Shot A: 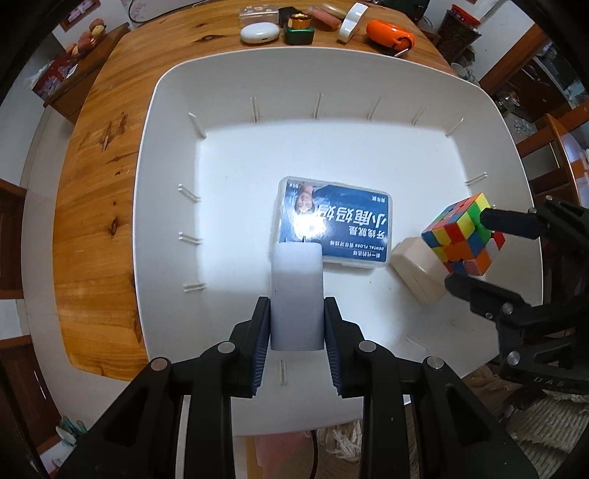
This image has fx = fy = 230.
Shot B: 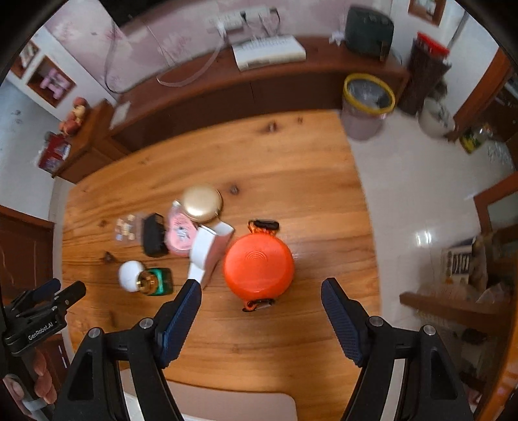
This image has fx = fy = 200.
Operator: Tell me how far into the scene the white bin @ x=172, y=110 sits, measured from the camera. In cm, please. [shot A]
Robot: About 12.9 centimetres.
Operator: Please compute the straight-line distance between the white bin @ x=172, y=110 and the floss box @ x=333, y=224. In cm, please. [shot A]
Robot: About 14.9 centimetres.
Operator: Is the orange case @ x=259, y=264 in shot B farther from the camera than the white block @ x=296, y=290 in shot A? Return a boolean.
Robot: True
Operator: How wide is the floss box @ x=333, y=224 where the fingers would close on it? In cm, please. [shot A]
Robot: About 5.5 centimetres.
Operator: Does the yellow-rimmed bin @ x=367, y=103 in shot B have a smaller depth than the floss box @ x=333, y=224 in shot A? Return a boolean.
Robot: False
